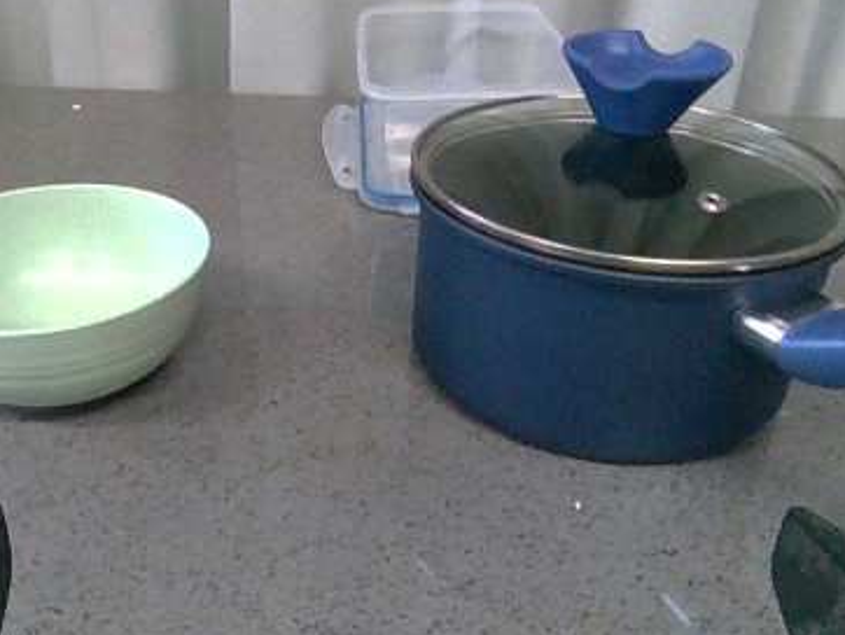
Camera-to-blue knob range (cm)?
Answer:
Around 33.6 centimetres.
How wide is the blue knob, so I know how far to open the claw (cm)?
Answer:
Something like 4.8 centimetres.
What's the camera depth reading for the green bowl (cm)?
Answer:
The camera is 44.2 centimetres from the green bowl.
